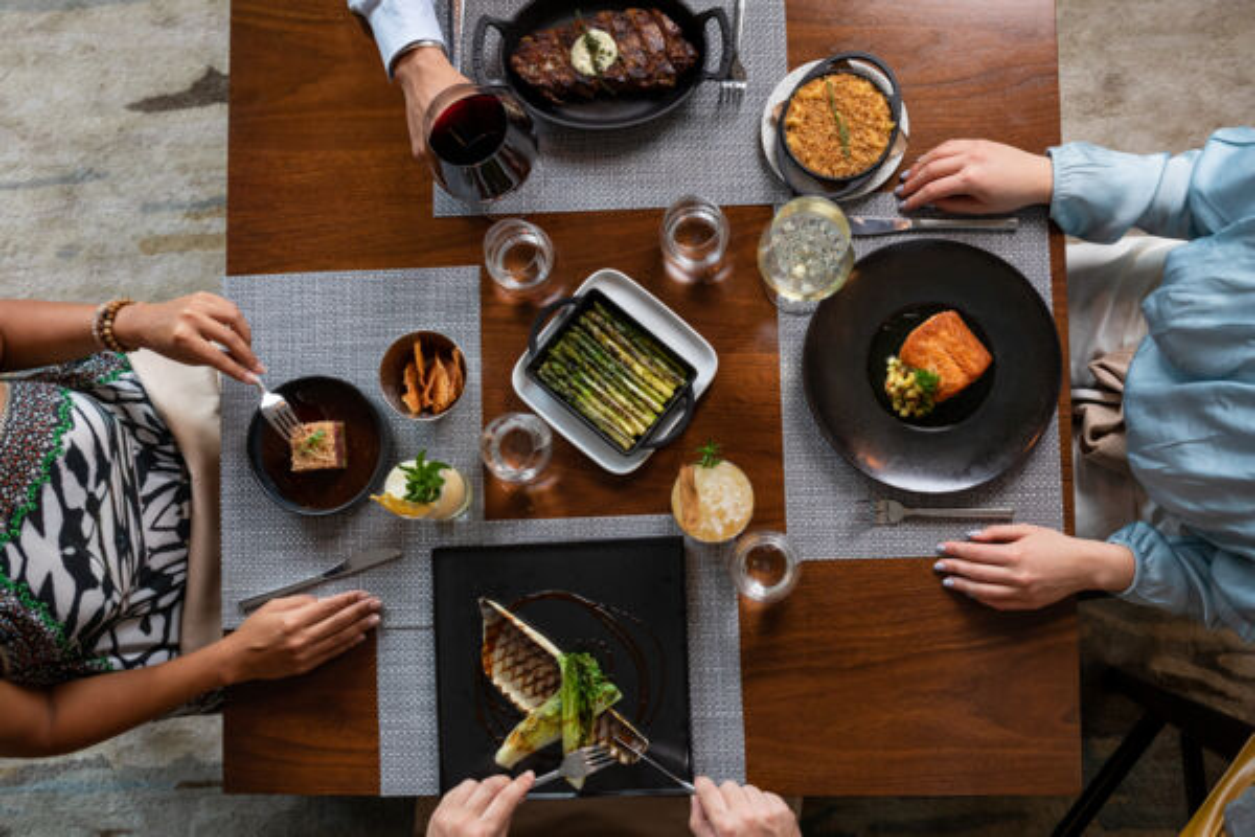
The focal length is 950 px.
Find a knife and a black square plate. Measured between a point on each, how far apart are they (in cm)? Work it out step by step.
Knife: at (929, 224), depth ≈ 114.9 cm
Black square plate: at (574, 620), depth ≈ 114.0 cm
Gap across the image ≈ 63.8 cm
Depth gap = 114.9 - 114.0 = 0.9 cm
Distance = sqrt(gap across the image^2 + depth gap^2) = sqrt(63.8^2 + 0.9^2) = 63.8 cm
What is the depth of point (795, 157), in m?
1.12
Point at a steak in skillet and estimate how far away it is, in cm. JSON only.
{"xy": [624, 74], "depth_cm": 113.2}
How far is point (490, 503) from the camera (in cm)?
115.5
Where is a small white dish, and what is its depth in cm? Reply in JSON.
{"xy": [649, 321], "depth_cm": 114.8}
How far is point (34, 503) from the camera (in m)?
1.14
